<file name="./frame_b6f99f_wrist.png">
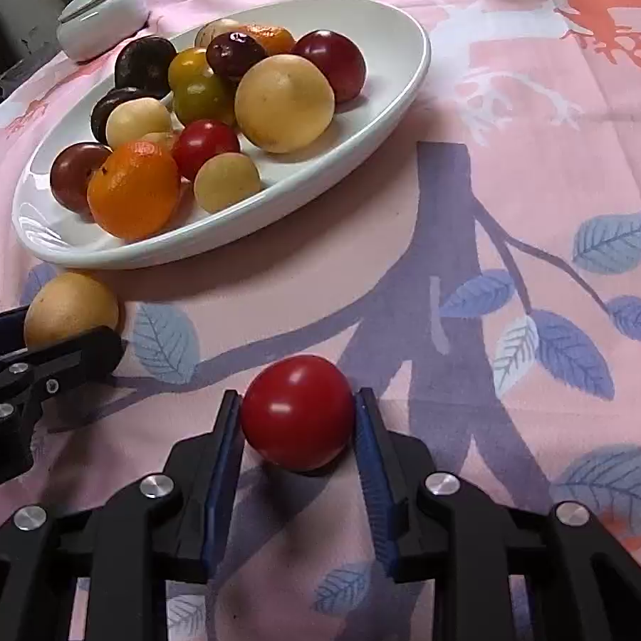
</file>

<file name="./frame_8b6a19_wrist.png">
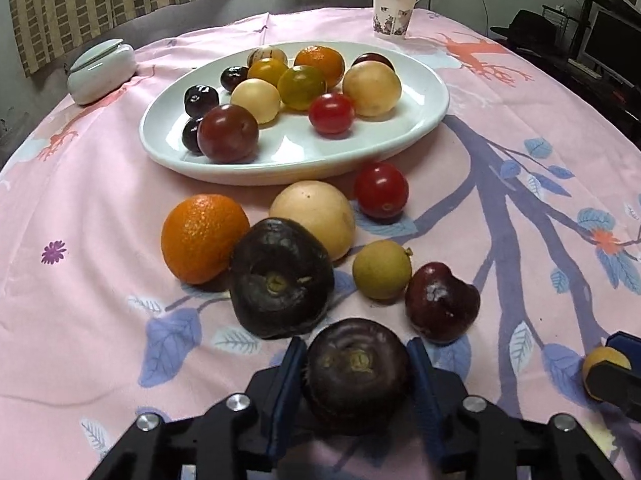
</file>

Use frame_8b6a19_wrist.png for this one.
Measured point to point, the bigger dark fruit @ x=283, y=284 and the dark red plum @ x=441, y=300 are 6.2 centimeters apart.
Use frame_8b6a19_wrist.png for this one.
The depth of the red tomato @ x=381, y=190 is 15.7 centimeters.
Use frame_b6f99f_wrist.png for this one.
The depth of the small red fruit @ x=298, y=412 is 10.9 centimeters.
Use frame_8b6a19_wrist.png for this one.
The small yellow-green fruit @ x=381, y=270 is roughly 2.6 centimeters across.
